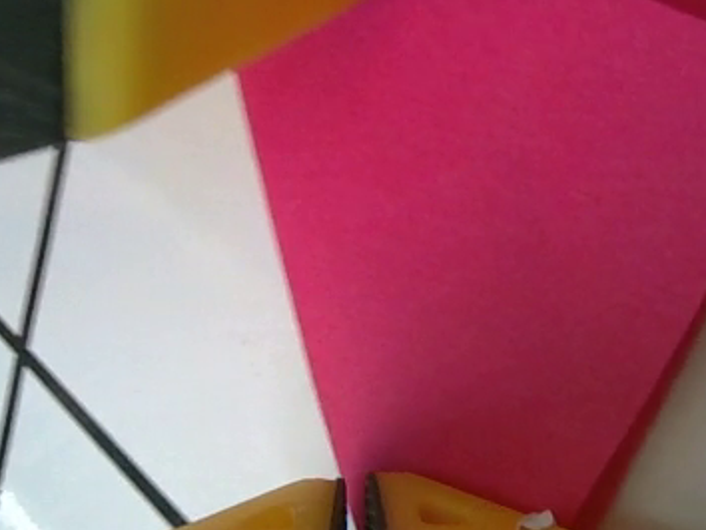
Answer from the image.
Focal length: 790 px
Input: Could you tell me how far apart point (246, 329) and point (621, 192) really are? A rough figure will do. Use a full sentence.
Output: A string stretched from point (246, 329) to point (621, 192) would measure 57 mm.
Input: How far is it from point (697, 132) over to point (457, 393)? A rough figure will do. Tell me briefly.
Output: The Euclidean distance from point (697, 132) to point (457, 393) measures 38 mm.
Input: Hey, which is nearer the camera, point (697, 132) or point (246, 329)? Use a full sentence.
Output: When point (697, 132) and point (246, 329) are compared by distance to the camera, the closer is point (697, 132).
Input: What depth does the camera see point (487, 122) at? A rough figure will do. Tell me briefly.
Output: Measured from the camera, point (487, 122) is 84 mm away.
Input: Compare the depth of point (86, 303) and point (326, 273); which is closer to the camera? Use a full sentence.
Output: Of point (86, 303) and point (326, 273), the shallower in depth is point (326, 273).
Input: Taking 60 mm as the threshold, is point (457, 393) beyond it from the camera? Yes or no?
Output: yes
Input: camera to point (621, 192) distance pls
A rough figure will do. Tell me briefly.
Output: Point (621, 192) sits 76 mm from the camera.
